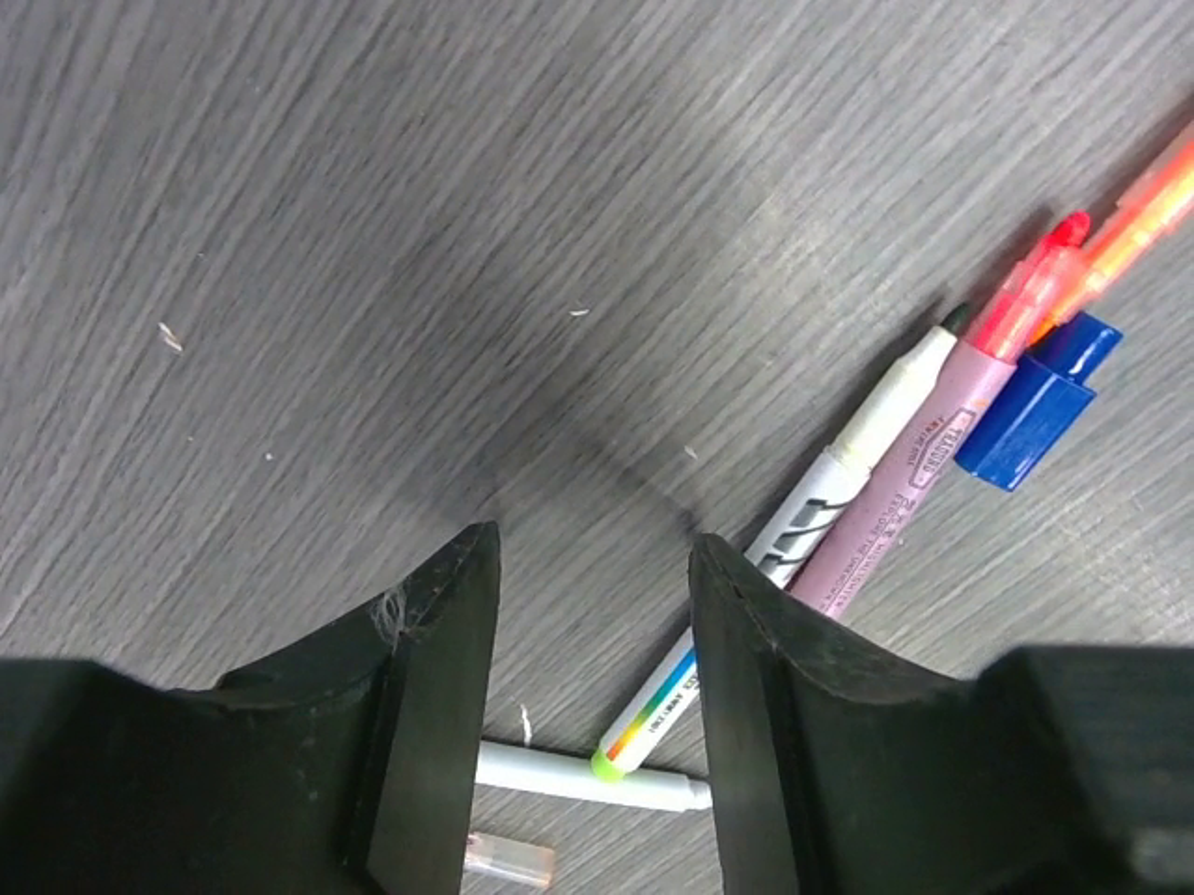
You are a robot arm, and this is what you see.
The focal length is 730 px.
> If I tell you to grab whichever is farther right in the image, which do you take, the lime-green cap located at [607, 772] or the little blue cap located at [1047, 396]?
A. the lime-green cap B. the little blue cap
B.
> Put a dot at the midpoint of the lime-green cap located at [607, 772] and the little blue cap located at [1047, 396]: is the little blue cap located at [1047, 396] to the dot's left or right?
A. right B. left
A.
